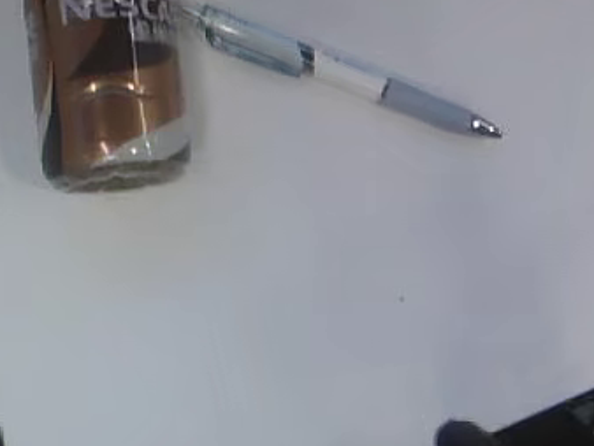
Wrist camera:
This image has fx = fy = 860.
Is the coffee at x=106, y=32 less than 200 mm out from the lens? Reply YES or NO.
NO
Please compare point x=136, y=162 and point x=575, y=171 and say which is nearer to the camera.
point x=136, y=162
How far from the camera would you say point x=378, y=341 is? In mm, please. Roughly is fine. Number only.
378
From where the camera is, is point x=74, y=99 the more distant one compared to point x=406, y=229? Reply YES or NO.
NO
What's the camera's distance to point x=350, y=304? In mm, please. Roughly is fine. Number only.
377
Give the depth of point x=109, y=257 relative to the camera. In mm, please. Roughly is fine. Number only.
360
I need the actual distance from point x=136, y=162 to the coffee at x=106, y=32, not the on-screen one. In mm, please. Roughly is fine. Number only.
48
